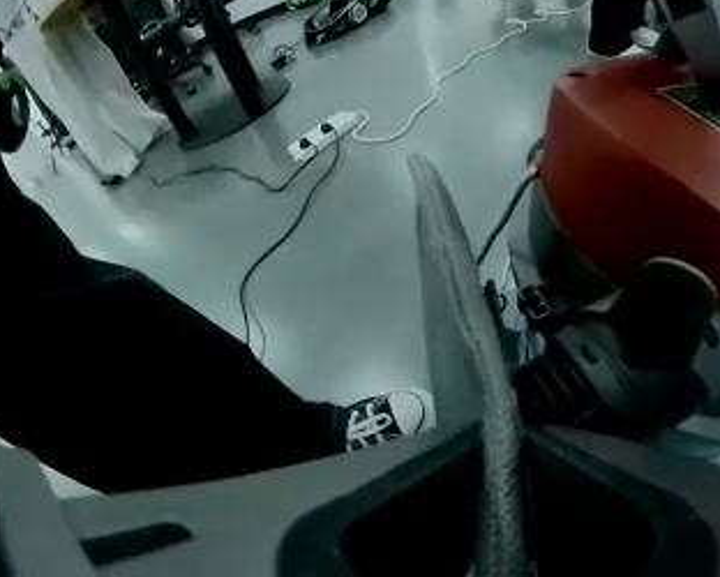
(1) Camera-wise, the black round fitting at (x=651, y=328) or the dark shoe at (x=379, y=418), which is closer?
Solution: The black round fitting.
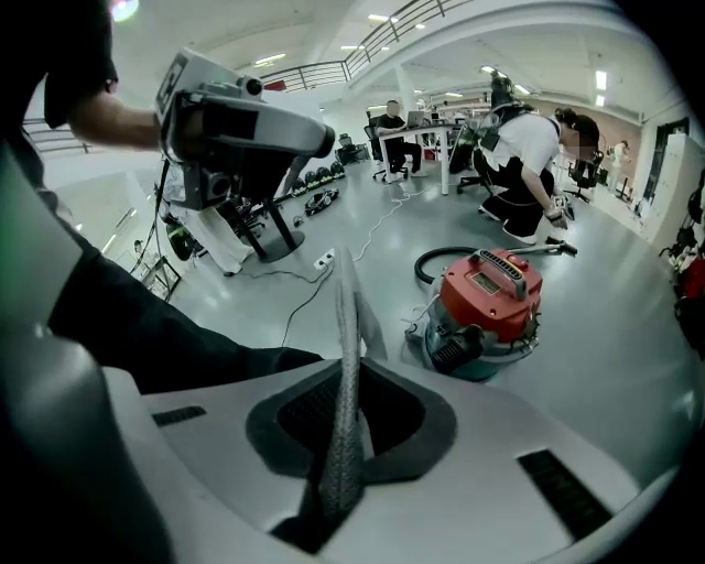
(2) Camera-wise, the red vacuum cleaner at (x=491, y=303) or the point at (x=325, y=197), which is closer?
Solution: The red vacuum cleaner at (x=491, y=303).
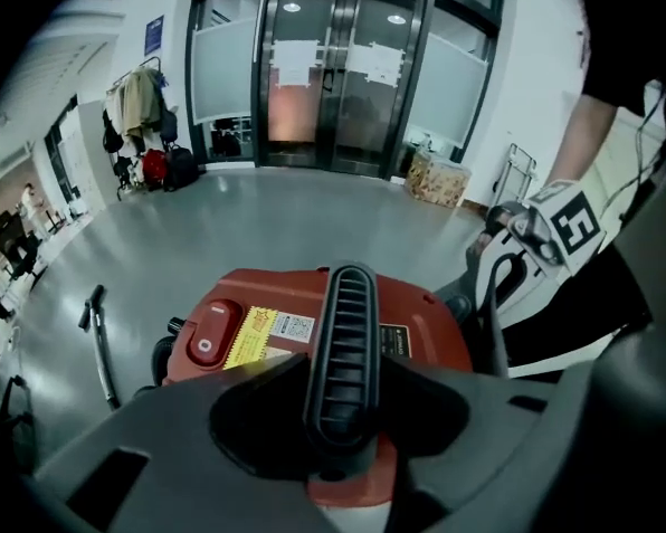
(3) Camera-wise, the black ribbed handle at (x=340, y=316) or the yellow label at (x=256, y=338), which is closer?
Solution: The black ribbed handle.
